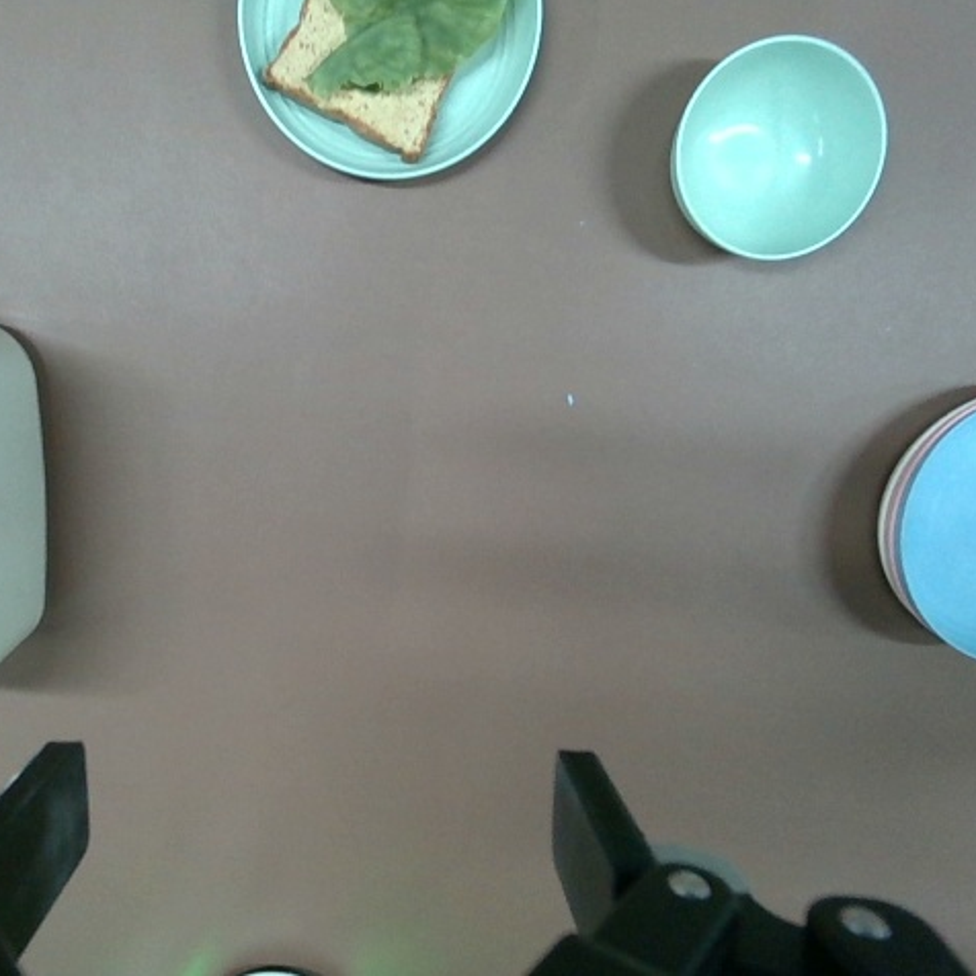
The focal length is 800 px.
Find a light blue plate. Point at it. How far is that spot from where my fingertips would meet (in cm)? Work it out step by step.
Where the fingertips would meet: pixel (321, 793), depth ≈ 16.4 cm
Light blue plate: pixel (960, 523), depth ≈ 56.0 cm
Forward = object depth − fingertip depth = 56.0 − 16.4 = 39.6 cm
Right of the fingertips ≈ 42.9 cm
Down from the fingertips ≈ -4.0 cm
Distance = √(forward² + right² + down²) = √(39.6² + 42.9² + (-4.0)²) = 58.5 cm
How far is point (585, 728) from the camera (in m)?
0.644
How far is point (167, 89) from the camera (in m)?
0.544
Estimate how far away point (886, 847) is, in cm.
66.5
